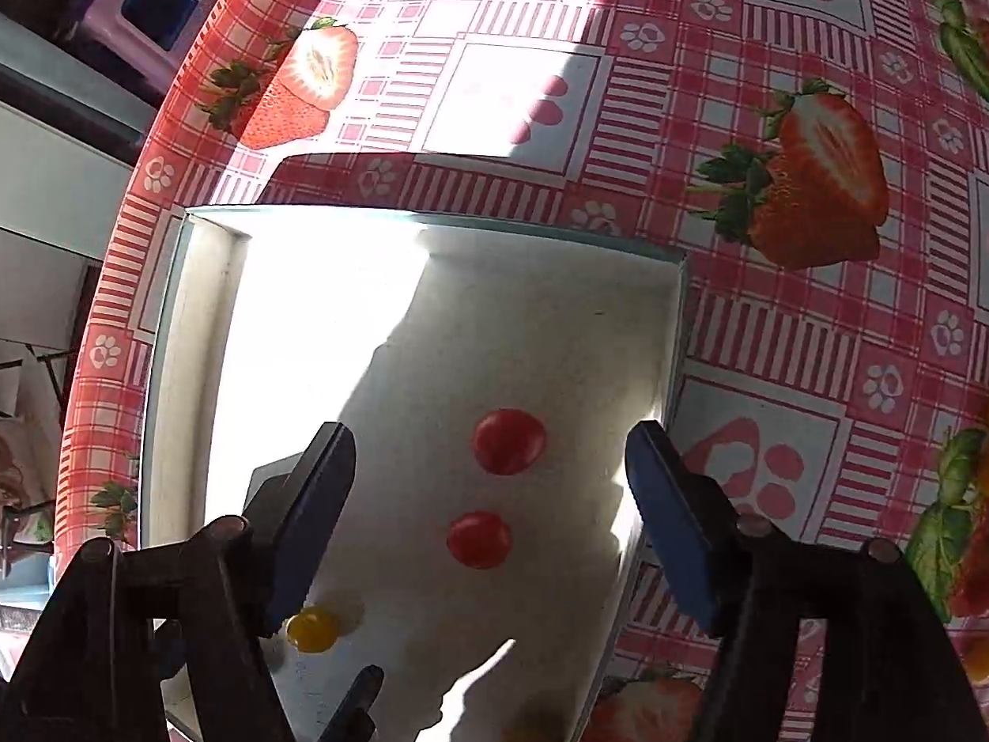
<question>What is the depth value of the pink stool seen at (142,6)? Answer in cm. A rough figure will do.</question>
<answer>87</answer>
<question>The red cherry tomato seen at (507,442) and the pink stool seen at (142,6): distance? Answer in cm. A rough figure will do.</question>
<answer>144</answer>
<question>Tell me if the red cherry tomato seen at (507,442) is wider than 1 cm.</question>
<answer>yes</answer>
